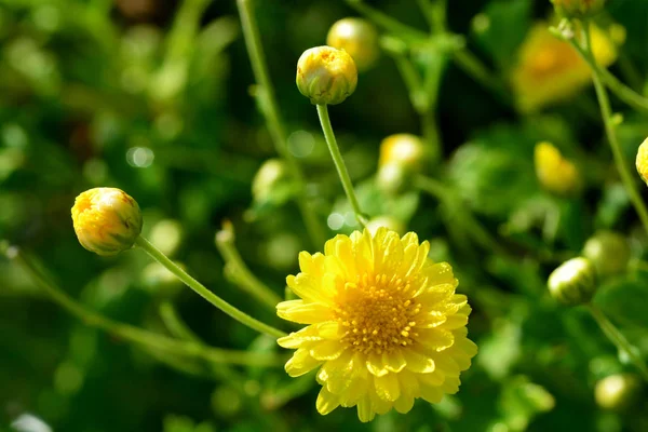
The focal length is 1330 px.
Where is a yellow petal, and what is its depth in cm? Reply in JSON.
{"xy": [304, 312], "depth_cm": 22.8}
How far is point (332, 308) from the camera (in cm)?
23.4
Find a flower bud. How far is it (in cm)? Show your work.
Pixel: (106, 220)
Edges: (75, 200), (134, 240)
Size in the image = √((134 - 75)² + (240 - 200)²) = 71 px
Real size ≈ 1.2 cm
Depth = focal length · real size / size in the image = 1330 · 1.2 / 71 = 22.5 cm
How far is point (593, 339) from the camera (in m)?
0.271
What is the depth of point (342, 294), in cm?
23.4
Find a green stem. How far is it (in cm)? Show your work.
Pixel: (206, 292)
Edges: (135, 241), (278, 337)
Size in the image = √((278 - 135)² + (337 - 241)²) = 172 px
Real size ≈ 2.9 cm
Depth = focal length · real size / size in the image = 1330 · 2.9 / 172 = 22.4 cm
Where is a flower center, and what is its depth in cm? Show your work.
Pixel: (377, 313)
Edges: (334, 308), (414, 319)
Size in the image = √((414 - 334)² + (319 - 308)²) = 81 px
Real size ≈ 1.4 cm
Depth = focal length · real size / size in the image = 1330 · 1.4 / 81 = 23.0 cm
